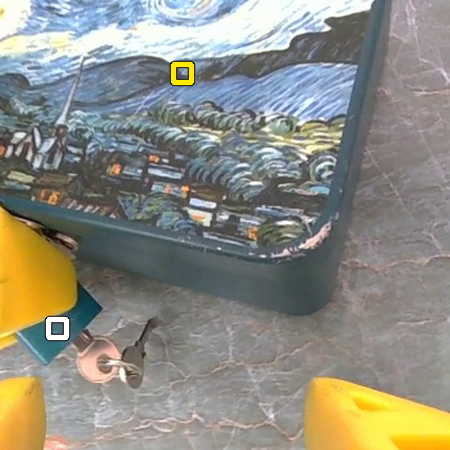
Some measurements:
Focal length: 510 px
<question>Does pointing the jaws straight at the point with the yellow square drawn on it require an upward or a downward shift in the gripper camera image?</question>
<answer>Up</answer>
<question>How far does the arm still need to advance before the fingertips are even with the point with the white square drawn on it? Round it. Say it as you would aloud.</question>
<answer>Two inches</answer>
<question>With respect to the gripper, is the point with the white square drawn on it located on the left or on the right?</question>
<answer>Left</answer>
